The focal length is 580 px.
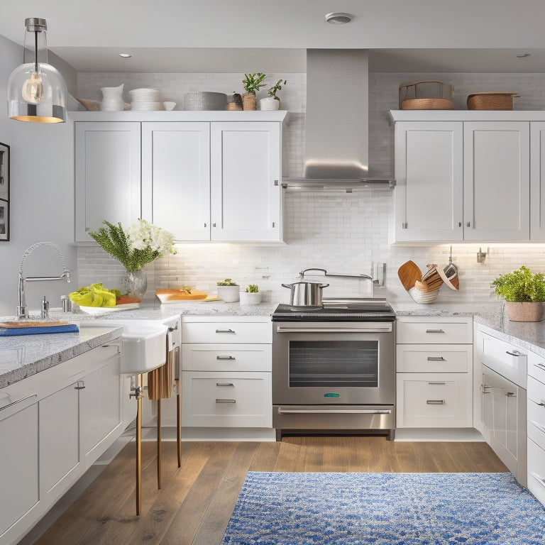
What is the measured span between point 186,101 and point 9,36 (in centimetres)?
127

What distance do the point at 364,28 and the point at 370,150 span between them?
1136 millimetres

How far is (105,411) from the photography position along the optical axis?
2.60m

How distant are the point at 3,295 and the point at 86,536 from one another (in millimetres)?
1607

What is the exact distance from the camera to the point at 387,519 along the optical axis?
265cm

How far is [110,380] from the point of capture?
8.64 ft

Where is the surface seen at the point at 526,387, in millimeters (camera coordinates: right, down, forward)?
(1182, 533, 2674)

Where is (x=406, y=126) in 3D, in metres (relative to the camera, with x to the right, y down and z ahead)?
(0.98, -1.06, 4.18)

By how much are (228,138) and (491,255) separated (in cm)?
222

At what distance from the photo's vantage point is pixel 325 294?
179 inches

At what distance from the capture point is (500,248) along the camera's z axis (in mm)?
4488

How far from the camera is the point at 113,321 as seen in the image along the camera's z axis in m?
3.61

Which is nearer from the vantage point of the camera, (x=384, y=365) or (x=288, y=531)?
(x=288, y=531)

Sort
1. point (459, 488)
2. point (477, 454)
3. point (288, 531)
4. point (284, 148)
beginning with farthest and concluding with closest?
point (284, 148) > point (477, 454) > point (459, 488) > point (288, 531)

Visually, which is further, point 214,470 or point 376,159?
point 376,159

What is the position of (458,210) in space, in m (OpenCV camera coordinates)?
(1.35, -0.45, 4.18)

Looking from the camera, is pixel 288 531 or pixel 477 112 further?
pixel 477 112

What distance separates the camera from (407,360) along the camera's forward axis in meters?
3.86

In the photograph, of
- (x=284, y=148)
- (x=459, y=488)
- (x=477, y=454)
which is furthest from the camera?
(x=284, y=148)

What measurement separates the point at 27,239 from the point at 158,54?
1.61 metres

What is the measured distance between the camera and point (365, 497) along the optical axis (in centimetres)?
292

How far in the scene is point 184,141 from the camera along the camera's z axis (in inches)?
166

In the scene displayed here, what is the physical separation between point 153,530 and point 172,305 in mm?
1858
